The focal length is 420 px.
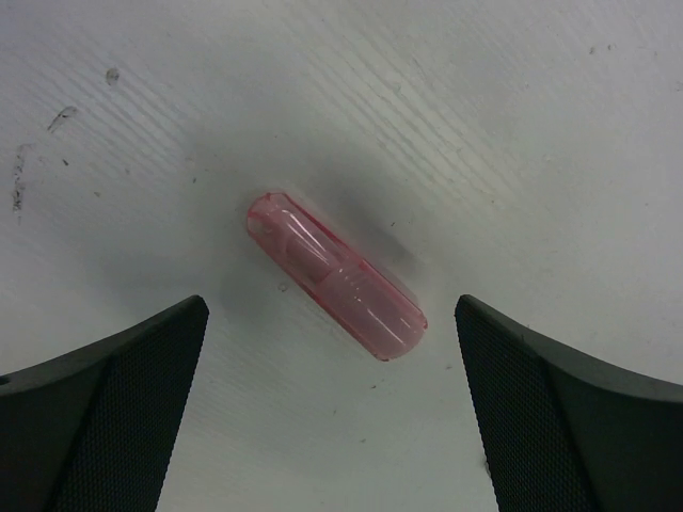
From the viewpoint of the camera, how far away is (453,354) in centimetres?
18.9

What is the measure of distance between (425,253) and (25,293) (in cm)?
15.4

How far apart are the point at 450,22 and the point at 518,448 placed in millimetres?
132

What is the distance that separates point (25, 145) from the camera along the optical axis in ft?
0.45

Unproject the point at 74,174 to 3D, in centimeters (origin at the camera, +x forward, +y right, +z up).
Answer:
(14.1, -9.4, 2.9)

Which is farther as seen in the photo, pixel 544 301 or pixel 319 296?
pixel 544 301

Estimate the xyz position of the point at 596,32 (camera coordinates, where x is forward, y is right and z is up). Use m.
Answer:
(0.147, 0.089, 0.081)

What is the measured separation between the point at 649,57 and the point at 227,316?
0.618 feet

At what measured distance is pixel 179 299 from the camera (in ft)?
0.53

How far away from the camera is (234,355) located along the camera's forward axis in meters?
0.17

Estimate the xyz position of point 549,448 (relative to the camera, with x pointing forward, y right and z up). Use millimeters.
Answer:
(84, 41, -39)

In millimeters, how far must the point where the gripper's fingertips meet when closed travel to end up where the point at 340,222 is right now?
40

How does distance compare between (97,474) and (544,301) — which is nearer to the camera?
(97,474)

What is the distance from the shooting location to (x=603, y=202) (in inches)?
6.73

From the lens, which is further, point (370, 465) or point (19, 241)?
point (370, 465)

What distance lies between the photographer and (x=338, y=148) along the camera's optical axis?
15.0 centimetres

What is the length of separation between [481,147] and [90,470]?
15.2 centimetres

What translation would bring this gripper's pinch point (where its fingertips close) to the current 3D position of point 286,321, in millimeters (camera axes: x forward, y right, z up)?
(23, -17, -1)

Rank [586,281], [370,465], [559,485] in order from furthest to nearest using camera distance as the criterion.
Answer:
1. [370,465]
2. [586,281]
3. [559,485]

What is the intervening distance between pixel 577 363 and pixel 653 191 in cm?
12.6

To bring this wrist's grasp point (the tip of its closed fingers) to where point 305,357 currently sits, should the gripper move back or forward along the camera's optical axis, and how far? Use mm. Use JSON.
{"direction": "forward", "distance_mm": 31}

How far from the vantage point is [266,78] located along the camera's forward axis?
139 millimetres

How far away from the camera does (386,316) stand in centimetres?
16.3

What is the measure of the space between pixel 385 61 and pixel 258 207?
0.07 meters

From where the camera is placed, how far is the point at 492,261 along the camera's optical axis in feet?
0.57

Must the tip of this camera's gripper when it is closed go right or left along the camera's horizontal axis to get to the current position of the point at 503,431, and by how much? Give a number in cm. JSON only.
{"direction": "right", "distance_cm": 4.9}

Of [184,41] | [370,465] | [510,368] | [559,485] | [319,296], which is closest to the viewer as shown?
[559,485]
